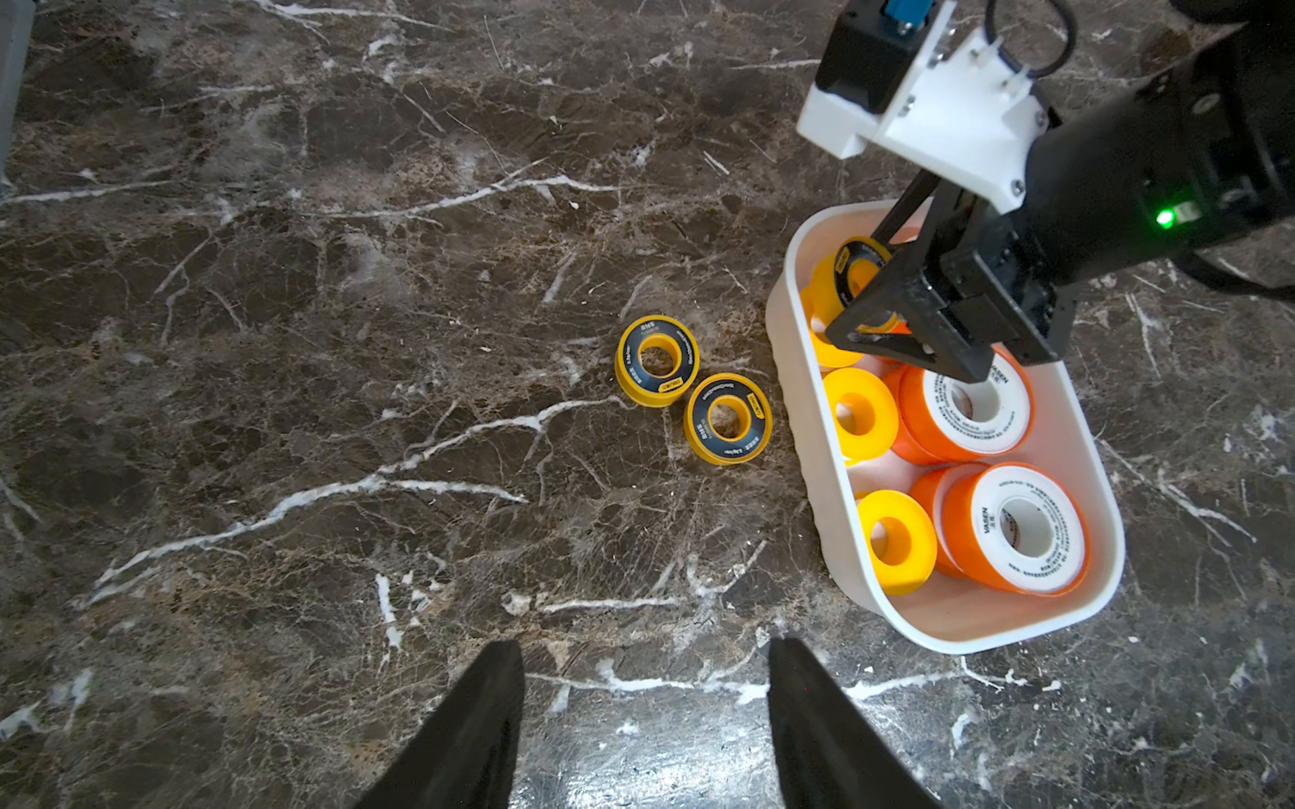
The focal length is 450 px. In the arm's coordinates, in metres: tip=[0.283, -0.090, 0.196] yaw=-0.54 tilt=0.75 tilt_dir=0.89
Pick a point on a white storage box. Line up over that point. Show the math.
White storage box: pixel (807, 419)
Where the gripper would land: (603, 581)
Error right in the image ≈ 0.120 m
Error up in the image ≈ 0.088 m
Image right, in the arm's axes = (cos(yaw), sin(yaw)) = (cos(-0.54), sin(-0.54)) = (0.858, -0.514)
Image up, in the arm's axes = (-sin(yaw), cos(yaw)) = (0.514, 0.858)
Move = error right * image right + error up * image up = 0.120 * (0.858, -0.514) + 0.088 * (0.514, 0.858) = (0.148, 0.014) m
Target = tip + move = (0.283, -0.090) + (0.148, 0.014) = (0.431, -0.076) m
Length of the move = sqrt(0.148^2 + 0.014^2) = 0.149 m
Already lined up (within 0.02 m)? 0.149 >= 0.02, so no
